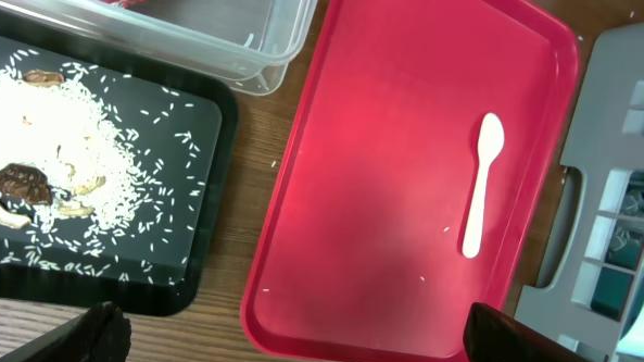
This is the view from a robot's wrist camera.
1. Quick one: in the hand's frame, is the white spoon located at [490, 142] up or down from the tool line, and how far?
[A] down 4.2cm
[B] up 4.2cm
A
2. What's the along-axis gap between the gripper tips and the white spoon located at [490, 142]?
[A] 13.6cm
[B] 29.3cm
B
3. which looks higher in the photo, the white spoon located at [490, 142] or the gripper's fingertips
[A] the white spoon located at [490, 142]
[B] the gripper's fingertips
A
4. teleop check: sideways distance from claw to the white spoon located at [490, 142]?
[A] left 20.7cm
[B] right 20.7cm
B
